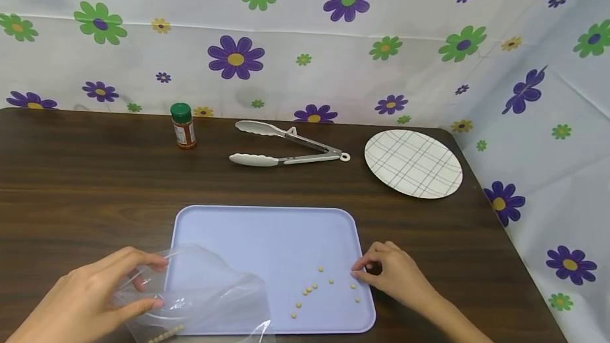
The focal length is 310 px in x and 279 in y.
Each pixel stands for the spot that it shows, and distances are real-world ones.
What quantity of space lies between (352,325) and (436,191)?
344 millimetres

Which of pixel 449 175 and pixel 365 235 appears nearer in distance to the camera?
pixel 365 235

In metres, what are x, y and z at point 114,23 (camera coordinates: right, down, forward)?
(-0.290, -0.252, 0.449)

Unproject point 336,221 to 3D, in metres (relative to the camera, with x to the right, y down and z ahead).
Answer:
(0.053, 0.096, 0.532)

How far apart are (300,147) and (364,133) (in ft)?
0.517

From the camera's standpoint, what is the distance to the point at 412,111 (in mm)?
724

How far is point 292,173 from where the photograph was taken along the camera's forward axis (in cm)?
60.5

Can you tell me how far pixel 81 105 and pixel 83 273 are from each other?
50.9cm

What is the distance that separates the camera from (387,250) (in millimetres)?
465

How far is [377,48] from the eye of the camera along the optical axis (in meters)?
0.566

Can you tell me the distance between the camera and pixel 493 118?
68.5cm

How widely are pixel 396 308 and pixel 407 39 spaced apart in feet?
1.581

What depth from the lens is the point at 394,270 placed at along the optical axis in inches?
16.95

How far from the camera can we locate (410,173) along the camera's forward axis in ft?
2.177

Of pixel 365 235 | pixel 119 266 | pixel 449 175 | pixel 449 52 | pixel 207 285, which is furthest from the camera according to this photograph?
pixel 449 175

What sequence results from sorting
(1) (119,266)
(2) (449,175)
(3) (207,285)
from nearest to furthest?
(1) (119,266), (3) (207,285), (2) (449,175)

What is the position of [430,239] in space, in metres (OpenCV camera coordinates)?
(0.216, 0.133, 0.561)

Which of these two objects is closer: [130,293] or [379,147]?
[130,293]

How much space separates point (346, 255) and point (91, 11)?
57.0 cm

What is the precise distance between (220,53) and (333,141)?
29.4 cm

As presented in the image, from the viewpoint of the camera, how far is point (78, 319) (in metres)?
0.214

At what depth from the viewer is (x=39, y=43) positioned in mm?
464

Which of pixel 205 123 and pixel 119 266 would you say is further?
pixel 205 123
